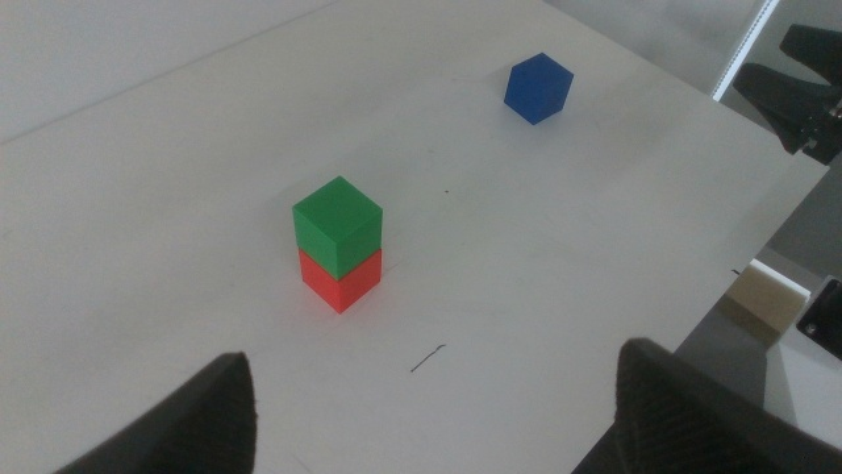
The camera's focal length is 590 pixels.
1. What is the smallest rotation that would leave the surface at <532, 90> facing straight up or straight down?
83 degrees
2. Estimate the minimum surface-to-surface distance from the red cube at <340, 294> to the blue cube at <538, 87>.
271 mm
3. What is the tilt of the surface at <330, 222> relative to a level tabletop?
9 degrees
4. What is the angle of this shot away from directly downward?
38 degrees
